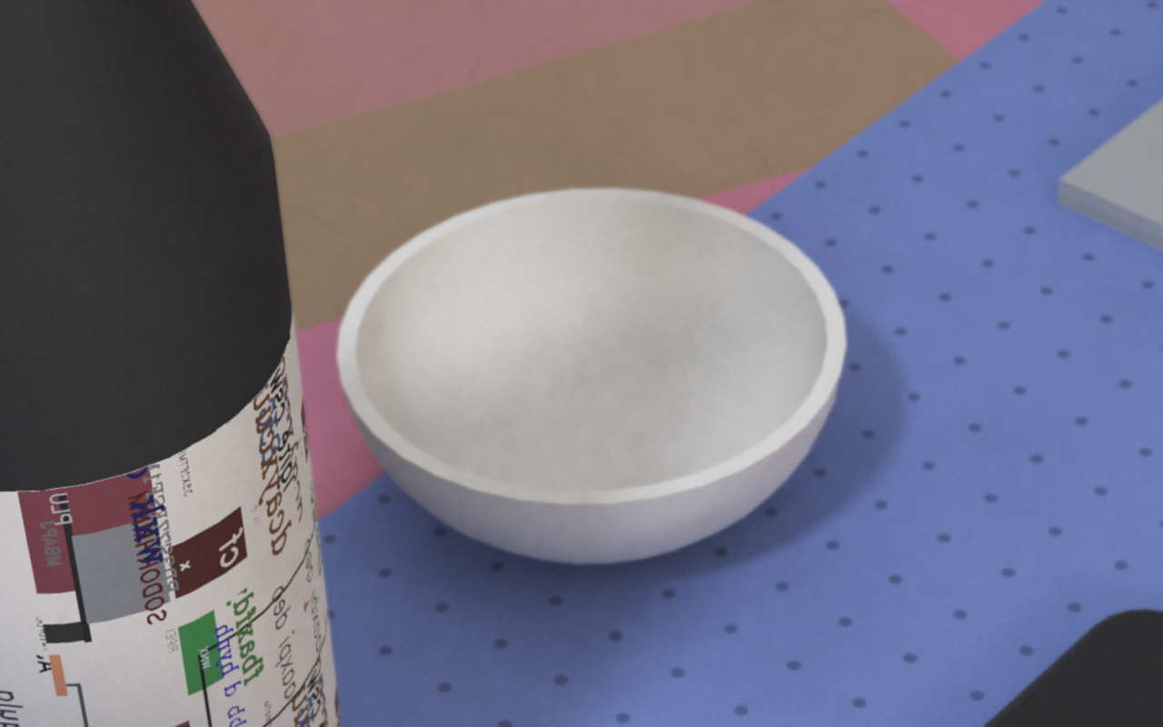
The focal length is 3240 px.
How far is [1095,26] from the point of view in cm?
65.4

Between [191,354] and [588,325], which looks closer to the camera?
[191,354]

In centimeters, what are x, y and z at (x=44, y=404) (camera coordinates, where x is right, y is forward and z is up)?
(-6.1, 36.9, -0.5)

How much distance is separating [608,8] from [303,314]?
115 millimetres

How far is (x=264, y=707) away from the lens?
414 millimetres

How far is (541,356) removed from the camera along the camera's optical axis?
56.6cm

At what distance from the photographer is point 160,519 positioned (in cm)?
38.5

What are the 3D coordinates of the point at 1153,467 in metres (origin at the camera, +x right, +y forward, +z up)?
(0.097, 0.548, -0.018)

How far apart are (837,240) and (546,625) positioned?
0.377 feet

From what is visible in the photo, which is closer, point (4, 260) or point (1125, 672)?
point (4, 260)

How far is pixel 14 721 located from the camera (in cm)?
40.1

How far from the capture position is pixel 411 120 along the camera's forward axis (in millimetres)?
638

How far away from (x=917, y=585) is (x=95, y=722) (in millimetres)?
171

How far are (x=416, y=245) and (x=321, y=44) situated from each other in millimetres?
119

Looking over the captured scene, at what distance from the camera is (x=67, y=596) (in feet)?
1.270

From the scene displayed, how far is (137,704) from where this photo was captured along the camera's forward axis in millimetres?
400

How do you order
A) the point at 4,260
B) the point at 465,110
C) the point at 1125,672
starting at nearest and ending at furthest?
1. the point at 4,260
2. the point at 1125,672
3. the point at 465,110

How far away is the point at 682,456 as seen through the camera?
0.548m

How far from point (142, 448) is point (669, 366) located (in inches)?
7.80

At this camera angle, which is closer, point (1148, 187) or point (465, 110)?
point (1148, 187)

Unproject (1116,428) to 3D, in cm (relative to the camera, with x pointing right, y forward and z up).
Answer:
(9.2, 55.6, -1.1)

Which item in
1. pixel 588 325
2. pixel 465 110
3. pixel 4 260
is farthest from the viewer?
pixel 465 110

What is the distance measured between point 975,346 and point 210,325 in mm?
230
